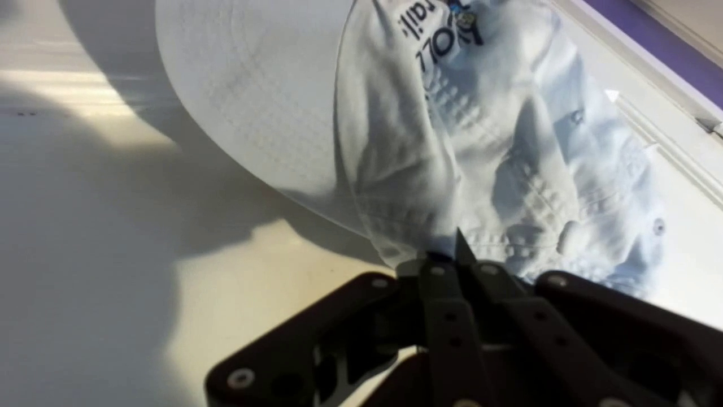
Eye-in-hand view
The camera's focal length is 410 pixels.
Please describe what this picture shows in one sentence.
A black robotic gripper is positioned at a pale cap with dark lettering, which rests on a white surface in strong light and shadow.
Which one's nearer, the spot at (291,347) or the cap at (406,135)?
spot at (291,347)
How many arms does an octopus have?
Eight arms
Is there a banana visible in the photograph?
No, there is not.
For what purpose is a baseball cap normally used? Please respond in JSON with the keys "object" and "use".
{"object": "baseball cap", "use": "worn on the head to shade the face and eyes from the sun"}
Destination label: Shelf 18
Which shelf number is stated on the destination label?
Shelf 18
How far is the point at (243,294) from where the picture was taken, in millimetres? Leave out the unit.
171
